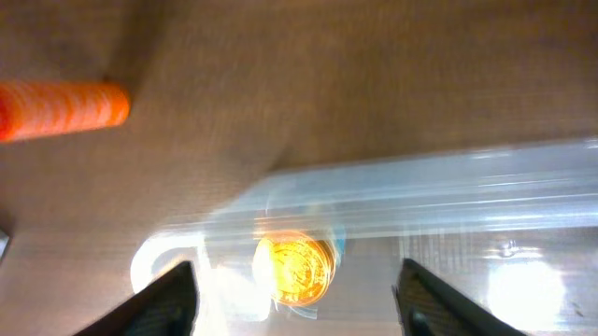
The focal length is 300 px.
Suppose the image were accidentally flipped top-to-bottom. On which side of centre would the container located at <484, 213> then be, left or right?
Right
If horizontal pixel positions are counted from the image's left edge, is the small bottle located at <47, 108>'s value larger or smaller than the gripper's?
Smaller
